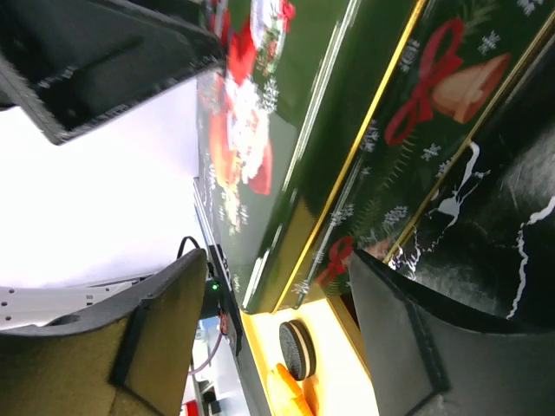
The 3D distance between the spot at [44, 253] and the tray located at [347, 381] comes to 0.80 m.
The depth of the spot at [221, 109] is 0.17 m.
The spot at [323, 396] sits 0.25 m from the camera.
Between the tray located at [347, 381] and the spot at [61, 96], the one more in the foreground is the spot at [61, 96].
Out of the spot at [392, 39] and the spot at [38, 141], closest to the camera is the spot at [392, 39].
